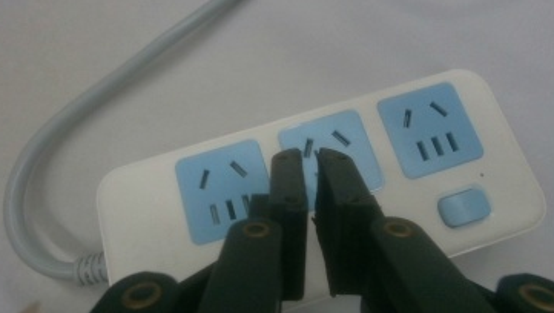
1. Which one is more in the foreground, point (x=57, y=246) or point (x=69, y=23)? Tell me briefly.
That would be point (x=57, y=246).
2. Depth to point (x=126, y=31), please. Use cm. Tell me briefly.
The depth is 18.0cm.
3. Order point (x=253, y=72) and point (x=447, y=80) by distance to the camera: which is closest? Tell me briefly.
That would be point (x=447, y=80).
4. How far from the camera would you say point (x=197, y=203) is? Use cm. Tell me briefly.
Close to 12.7cm.
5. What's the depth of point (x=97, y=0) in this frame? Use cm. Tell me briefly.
18.5cm.
